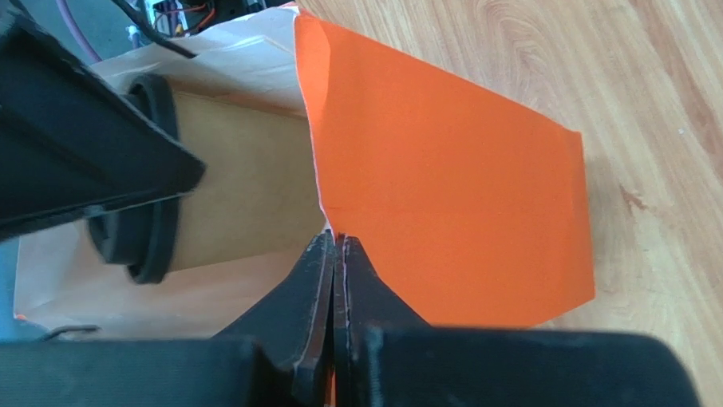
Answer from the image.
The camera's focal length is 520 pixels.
Input: Going by depth from the camera, is the spot at pixel 700,202 the nearer one relative to the spot at pixel 392,44?
[A] No
[B] Yes
Output: [B]
Input: Going by depth from the camera, is the spot at pixel 646,210 the nearer one relative to the spot at pixel 433,54?
[A] No
[B] Yes
Output: [B]
Input: Going by depth from the camera, is the spot at pixel 124,45 the nearer one relative to the spot at pixel 566,318?
[A] Yes
[B] No
Output: [B]
Input: camera to the spot at pixel 643,131 distance pls
[A] 0.200 metres
[B] 0.102 metres
[C] 0.392 metres
Output: [C]
